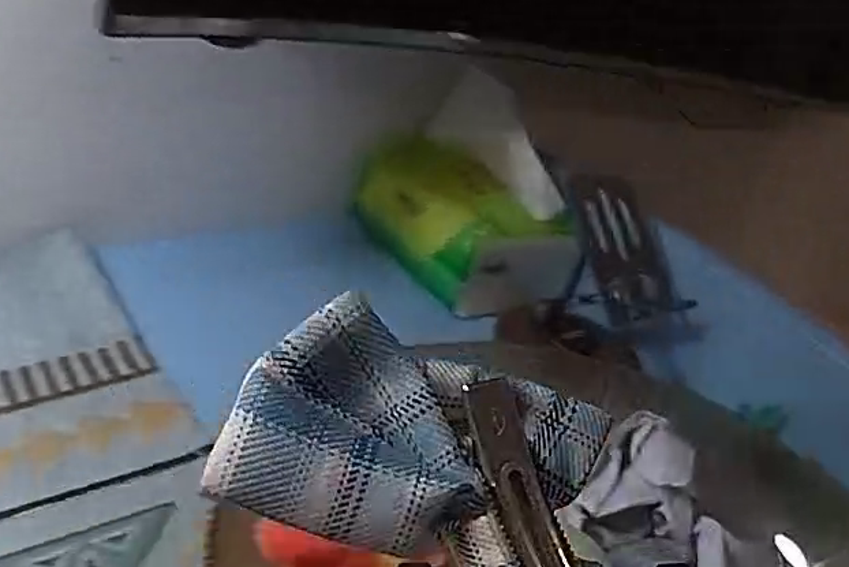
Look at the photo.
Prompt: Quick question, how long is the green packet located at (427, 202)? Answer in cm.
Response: approx. 15.2cm

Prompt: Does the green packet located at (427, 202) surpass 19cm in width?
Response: no

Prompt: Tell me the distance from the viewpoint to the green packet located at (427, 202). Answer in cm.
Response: approx. 49.9cm

